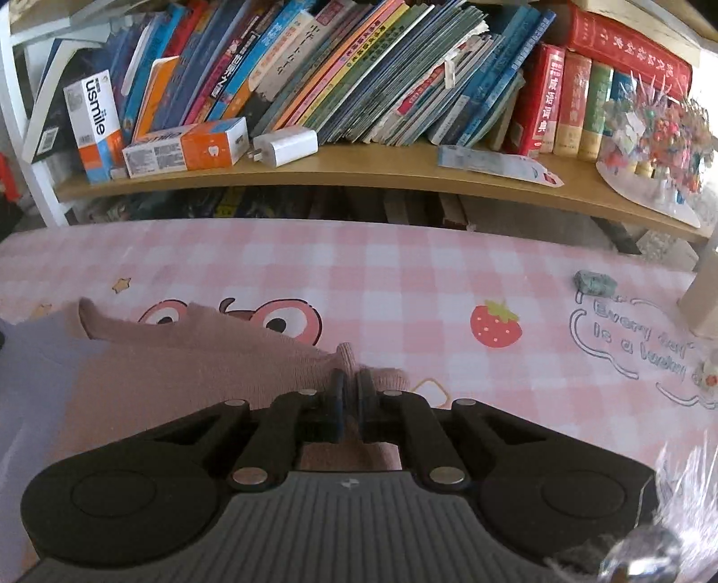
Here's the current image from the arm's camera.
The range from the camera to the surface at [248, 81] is 11.7 in.
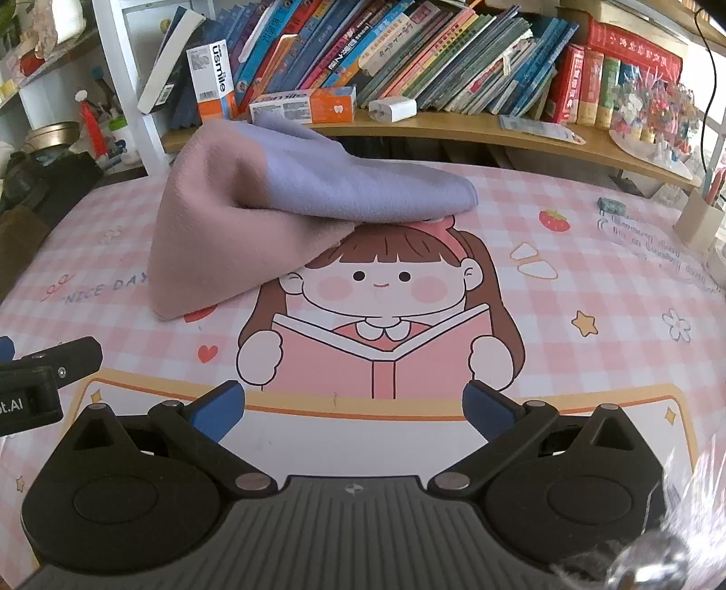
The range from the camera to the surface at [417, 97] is 16.5 in.
